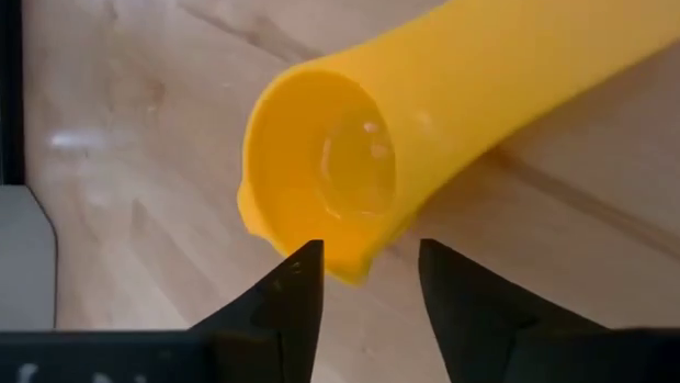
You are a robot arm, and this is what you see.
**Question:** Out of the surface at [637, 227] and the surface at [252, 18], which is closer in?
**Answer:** the surface at [637, 227]

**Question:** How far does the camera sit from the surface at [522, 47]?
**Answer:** 7.7 cm

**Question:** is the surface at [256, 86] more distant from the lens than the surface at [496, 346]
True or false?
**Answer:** true

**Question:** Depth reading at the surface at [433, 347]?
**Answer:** 13.3 cm

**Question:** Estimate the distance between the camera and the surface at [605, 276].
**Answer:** 9.7 cm

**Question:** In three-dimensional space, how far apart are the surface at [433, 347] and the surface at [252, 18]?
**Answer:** 17.1 cm

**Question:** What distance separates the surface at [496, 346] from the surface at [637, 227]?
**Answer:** 6.2 cm

